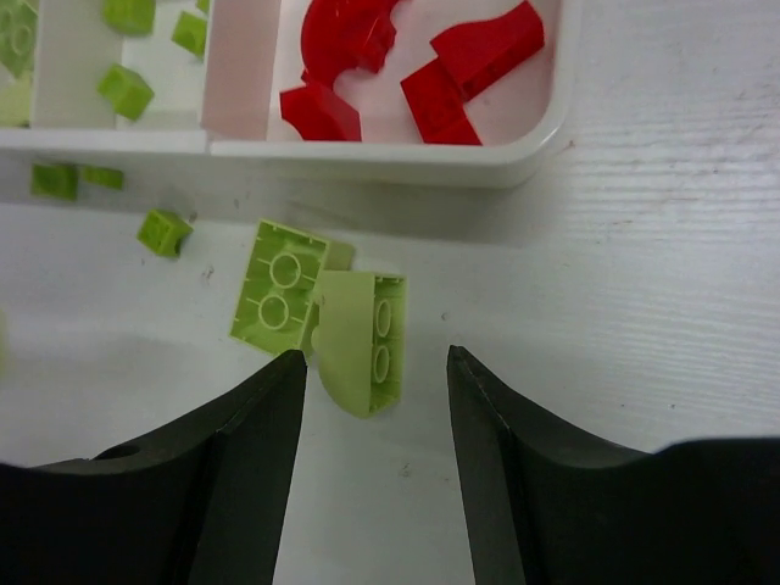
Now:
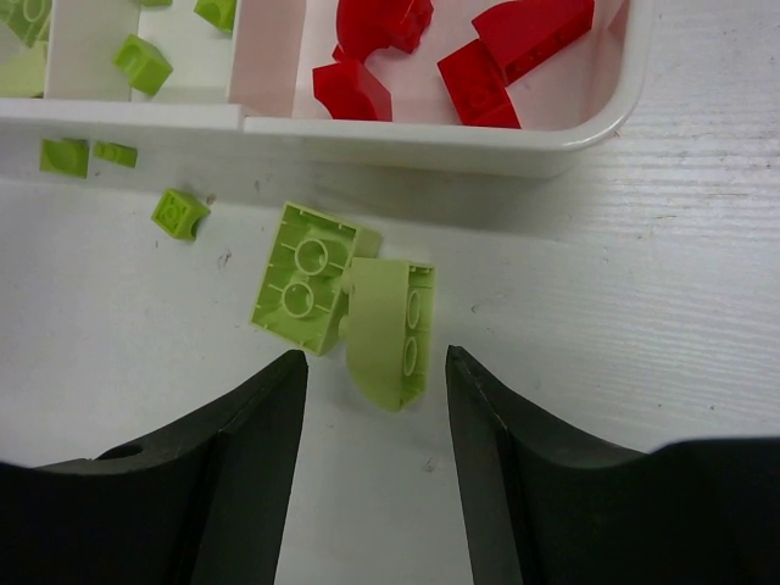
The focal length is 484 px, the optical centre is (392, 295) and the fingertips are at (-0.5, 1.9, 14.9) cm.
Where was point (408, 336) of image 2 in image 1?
[378, 345]
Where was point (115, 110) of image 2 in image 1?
[96, 137]
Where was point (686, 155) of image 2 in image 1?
[639, 163]
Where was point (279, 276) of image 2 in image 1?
[256, 289]
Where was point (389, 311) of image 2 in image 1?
[356, 321]
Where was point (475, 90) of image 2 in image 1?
[434, 108]
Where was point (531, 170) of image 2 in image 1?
[490, 181]
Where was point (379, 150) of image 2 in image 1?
[344, 169]
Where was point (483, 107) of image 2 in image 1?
[441, 124]
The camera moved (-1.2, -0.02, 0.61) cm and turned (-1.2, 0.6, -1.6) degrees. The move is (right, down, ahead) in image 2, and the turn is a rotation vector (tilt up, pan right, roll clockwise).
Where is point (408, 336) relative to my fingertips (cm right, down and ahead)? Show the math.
In image 1: (378, 345)
Lens distortion: small
With the camera's turn undone = (378, 345) rotated by (1.2, -0.6, 1.6) degrees = (372, 334)
Shift in x = 372 − 408 = -36 px
Pixels from centre = 372 − 392 = -20 px
Depth = (focal length × move right − pixels from centre × move ahead) / shift = (484 × (-1.2) − (-20) × 0.61) / (-36) = (-580.8 − (-12.2)) / (-36) = -568.6 / (-36) = 15.8 cm
Right of the camera = (x − centre x) × depth / focal length = (408 − 392) × 15.8 / 484 = 0.5 cm
Down from the camera = (y − centre y) × depth / focal length = (336 − 295) × 15.8 / 484 = 1.3 cm
Offset = (right, down, depth) − fingertips = (0.5, 1.3, 15.8) − (-0.5, 1.9, 14.9) = (1.0, -0.6, 0.9) cm
Would the fingertips close on that exact spot? maybe
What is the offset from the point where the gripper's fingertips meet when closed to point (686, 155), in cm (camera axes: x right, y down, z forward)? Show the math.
In image 1: (639, 163)
Lens distortion: small
With the camera's turn undone = (639, 163) rotated by (1.2, -0.6, 1.6) degrees = (638, 160)
Shift in x = 638 − 686 = -48 px
Pixels from centre = 638 − 392 = 246 px
Depth = (focal length × move right − pixels from centre × move ahead) / shift = (484 × (-1.2) − 246 × 0.61) / (-48) = (-580.8 − 150.06) / (-48) = -730.86 / (-48) = 15.2 cm
Right of the camera ≈ 9.4 cm
Down from the camera ≈ -4.5 cm
Offset = (right, down, depth) − fingertips = (9.4, -4.5, 15.2) − (-0.5, 1.9, 14.9) = (9.9, -6.4, 0.3) cm
Would the fingertips close on that exact spot? no
